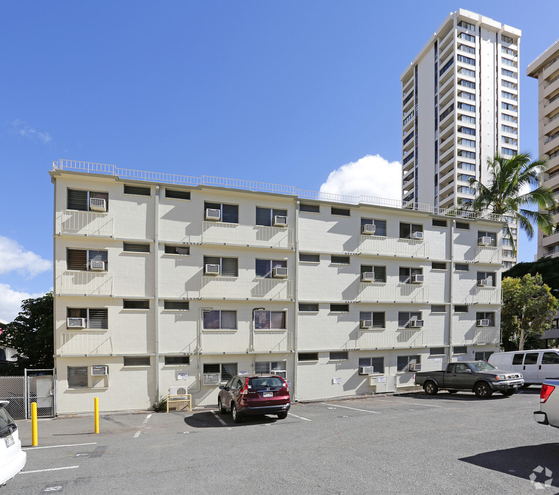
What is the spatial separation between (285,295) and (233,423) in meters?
7.56

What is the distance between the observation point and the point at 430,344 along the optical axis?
77.9 feet

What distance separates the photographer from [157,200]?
18781 mm

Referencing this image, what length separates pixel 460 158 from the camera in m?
67.5

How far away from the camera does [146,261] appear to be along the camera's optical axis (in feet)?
60.6

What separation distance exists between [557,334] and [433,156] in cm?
3714

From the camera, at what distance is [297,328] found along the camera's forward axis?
20.5 metres

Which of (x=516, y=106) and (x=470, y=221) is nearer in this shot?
(x=470, y=221)

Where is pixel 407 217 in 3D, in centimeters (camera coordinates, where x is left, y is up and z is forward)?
(-753, 175, 2402)

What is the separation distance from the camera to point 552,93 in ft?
200

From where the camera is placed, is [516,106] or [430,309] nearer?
[430,309]

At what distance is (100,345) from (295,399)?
30.7 feet

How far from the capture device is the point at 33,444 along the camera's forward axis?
36.2 ft

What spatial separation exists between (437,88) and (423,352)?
206 ft

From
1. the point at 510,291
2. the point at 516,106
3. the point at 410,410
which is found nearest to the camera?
the point at 410,410

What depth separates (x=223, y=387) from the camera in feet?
53.4

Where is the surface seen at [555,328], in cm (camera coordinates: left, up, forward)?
(-3194, -932, 4712)

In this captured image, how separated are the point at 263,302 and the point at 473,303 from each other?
1376 centimetres

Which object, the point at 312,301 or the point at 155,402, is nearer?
the point at 155,402

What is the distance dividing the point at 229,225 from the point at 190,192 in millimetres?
2412

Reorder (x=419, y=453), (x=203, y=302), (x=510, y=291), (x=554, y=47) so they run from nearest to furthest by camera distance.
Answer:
(x=419, y=453)
(x=203, y=302)
(x=510, y=291)
(x=554, y=47)

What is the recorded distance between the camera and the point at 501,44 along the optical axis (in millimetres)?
73938

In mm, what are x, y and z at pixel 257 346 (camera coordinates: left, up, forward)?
(1079, -4785, 19734)
